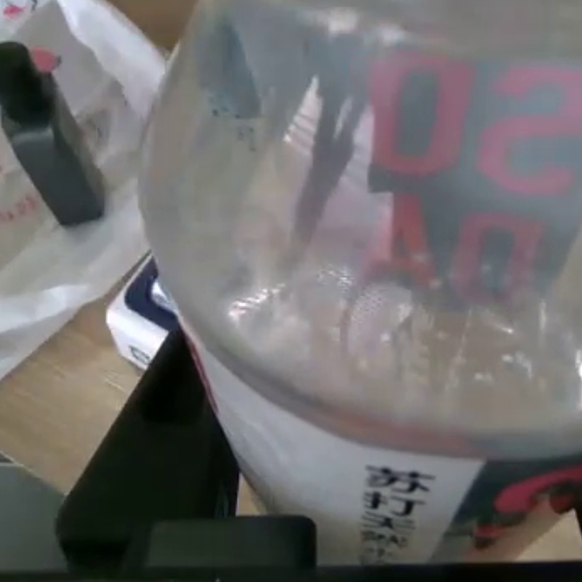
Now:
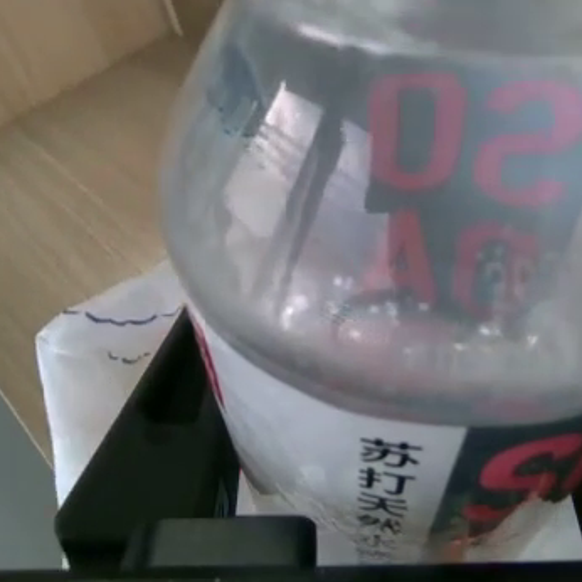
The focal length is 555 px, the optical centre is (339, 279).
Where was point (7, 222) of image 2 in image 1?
out of view
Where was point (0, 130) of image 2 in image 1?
out of view
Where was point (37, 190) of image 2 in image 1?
out of view
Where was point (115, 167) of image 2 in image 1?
out of view
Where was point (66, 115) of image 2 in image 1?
out of view
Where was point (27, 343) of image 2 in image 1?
out of view
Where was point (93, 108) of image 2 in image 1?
out of view
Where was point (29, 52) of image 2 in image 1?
out of view
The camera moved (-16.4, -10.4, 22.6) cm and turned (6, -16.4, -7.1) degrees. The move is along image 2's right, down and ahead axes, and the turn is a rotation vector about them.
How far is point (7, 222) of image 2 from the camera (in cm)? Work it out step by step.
In image 1: out of view, so can't triangulate
Depth by eye ≈ 43.0 cm
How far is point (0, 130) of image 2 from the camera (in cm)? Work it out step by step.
In image 1: out of view, so can't triangulate
Depth by eye ≈ 51.8 cm
